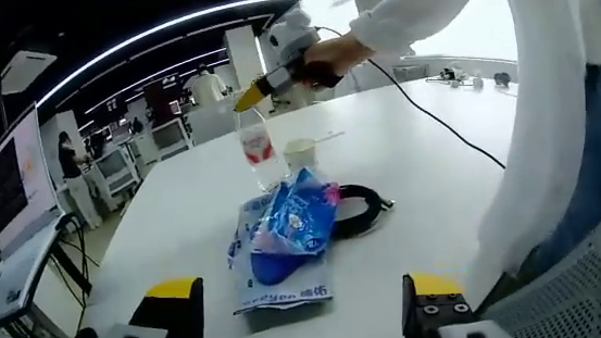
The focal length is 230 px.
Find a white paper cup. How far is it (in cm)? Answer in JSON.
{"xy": [299, 152], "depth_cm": 39.6}
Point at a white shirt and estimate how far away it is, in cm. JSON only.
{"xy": [207, 87], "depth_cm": 246.1}
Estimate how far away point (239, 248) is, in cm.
30.7
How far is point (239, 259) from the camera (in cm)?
28.7
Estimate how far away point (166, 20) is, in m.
2.829
